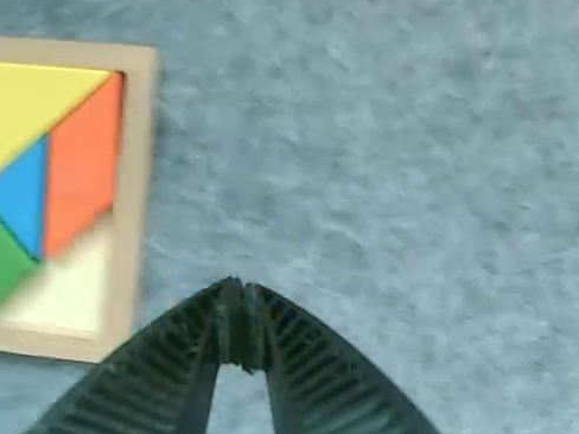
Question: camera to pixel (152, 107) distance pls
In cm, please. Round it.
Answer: 20 centimeters

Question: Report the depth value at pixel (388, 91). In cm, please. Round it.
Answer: 20 centimeters

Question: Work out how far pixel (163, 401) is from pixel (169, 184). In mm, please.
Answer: 131 millimeters

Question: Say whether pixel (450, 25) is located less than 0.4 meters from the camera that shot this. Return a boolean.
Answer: true

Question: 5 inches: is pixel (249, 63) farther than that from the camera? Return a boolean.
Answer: true

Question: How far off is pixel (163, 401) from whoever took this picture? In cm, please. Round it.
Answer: 9 centimeters

